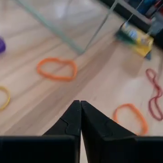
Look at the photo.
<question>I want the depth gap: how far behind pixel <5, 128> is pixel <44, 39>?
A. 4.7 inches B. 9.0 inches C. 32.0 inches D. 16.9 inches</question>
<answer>A</answer>
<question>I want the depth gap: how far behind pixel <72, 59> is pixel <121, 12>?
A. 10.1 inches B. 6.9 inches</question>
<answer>A</answer>
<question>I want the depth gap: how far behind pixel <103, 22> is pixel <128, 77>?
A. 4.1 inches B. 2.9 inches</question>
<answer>B</answer>
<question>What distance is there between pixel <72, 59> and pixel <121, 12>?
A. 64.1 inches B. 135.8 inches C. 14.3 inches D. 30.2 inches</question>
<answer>C</answer>
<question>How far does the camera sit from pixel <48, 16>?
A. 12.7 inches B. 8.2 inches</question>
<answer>A</answer>
